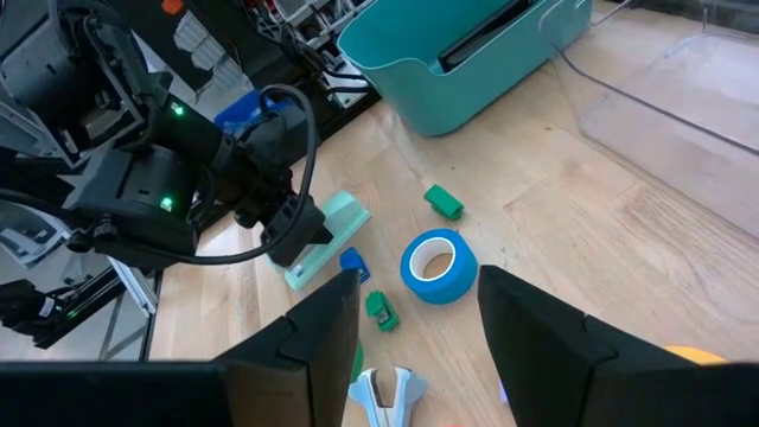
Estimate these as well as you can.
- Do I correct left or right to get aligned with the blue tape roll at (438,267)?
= right
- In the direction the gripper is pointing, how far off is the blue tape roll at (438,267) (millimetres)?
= 210
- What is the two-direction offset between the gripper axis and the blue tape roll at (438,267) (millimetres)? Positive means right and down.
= [39, 108]
